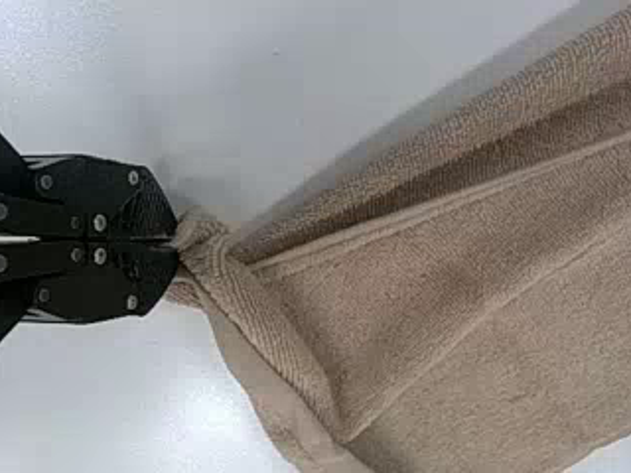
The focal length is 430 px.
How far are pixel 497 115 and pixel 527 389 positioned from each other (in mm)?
175

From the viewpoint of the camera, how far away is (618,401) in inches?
11.17

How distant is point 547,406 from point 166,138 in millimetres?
291

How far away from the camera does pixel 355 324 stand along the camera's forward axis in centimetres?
25.3

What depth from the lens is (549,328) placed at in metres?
0.26

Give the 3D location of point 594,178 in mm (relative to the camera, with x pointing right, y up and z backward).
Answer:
(155, 32, -234)

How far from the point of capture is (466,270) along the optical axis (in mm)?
244

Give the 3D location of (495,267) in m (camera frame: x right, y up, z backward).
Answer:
(0.102, -0.017, -0.242)

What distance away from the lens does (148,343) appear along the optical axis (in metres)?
0.25

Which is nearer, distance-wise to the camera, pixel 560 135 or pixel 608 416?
pixel 560 135

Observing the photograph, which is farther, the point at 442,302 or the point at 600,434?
the point at 600,434

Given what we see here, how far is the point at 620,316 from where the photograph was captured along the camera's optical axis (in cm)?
26.2

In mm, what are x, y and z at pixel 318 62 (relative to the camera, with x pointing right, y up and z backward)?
(2, 93, -227)

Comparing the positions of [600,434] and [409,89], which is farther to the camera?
[600,434]

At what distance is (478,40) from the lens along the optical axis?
0.23 m

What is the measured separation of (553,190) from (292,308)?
160 millimetres

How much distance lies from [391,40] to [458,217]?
10.2 centimetres

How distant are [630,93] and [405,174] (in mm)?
132

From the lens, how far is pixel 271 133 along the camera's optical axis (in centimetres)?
23.6

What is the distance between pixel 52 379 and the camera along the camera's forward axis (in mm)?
252

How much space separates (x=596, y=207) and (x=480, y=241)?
6.6cm
